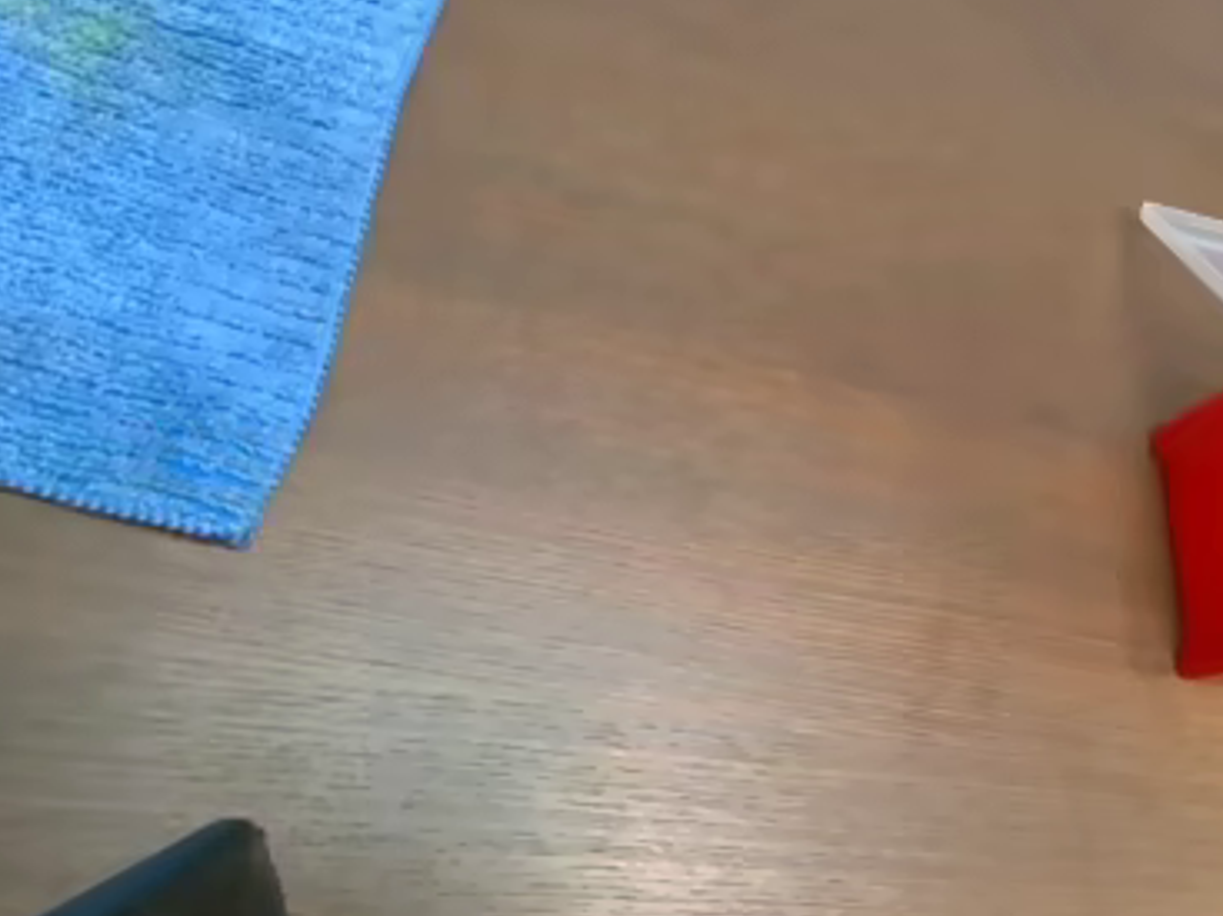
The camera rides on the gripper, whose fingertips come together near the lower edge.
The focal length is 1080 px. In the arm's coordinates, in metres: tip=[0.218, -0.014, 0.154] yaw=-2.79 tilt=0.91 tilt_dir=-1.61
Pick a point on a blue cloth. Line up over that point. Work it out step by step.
Blue cloth: pixel (51, 204)
Spot straight below the gripper: (493, 879)
Offset right in the picture ≈ -0.116 m
Offset up in the picture ≈ 0.139 m
Picture right, in the arm's axes = (cos(yaw), sin(yaw)) = (cos(-2.79), sin(-2.79)) = (-0.939, -0.344)
Picture up, in the arm's axes = (-sin(yaw), cos(yaw)) = (0.344, -0.939)
Move = offset right × picture right + offset up × picture up = -0.116 × (-0.939, -0.344) + 0.139 × (0.344, -0.939) = (0.157, -0.091) m
Goal = tip + move = (0.218, -0.014) + (0.157, -0.091) = (0.375, -0.105) m
Length of the move = √(0.157² + (-0.091)²) = 0.181 m
Lined up before the move (within 0.02 m)? 0.181 ≥ 0.02, so no
